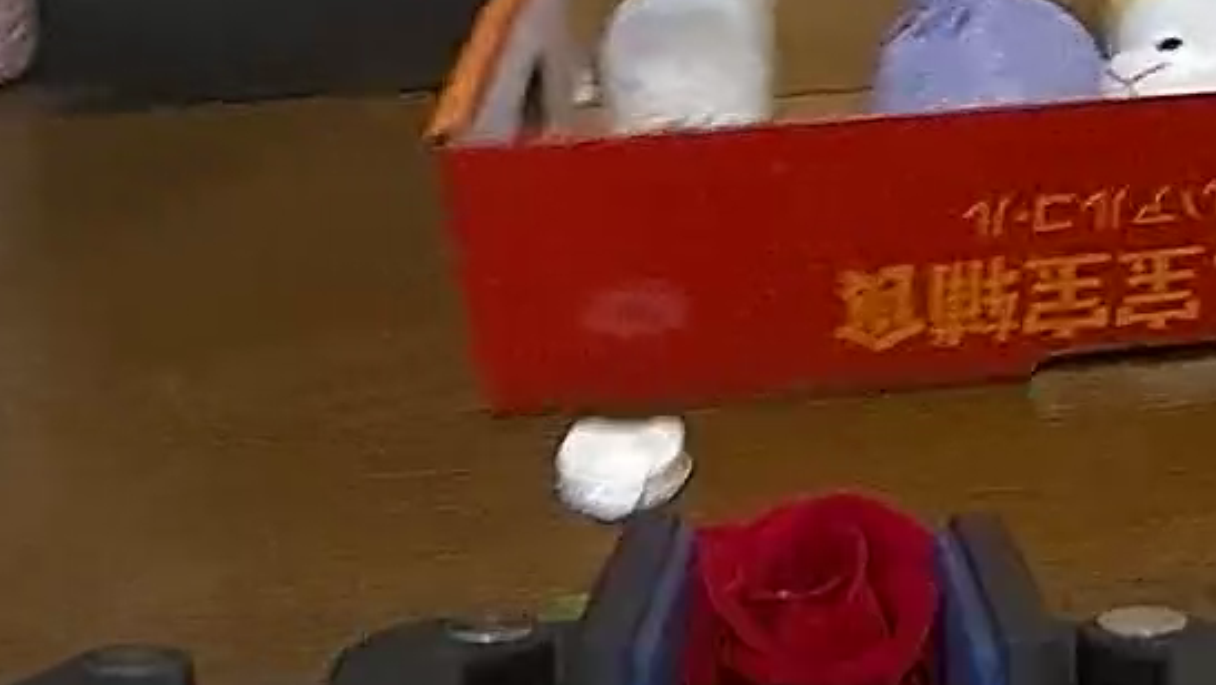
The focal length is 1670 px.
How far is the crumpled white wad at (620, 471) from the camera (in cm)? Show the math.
Physical size: about 2.9 cm
Edges: (554, 473), (690, 469)
Apparent size = sqrt((690 - 554)^2 + (473 - 469)^2) = 136 px
Depth = focal length * physical size / apparent size = 1670 * 2.9 / 136 = 35.6 cm
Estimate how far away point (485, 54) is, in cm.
41.9
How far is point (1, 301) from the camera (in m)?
0.47
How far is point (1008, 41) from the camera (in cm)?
49.7
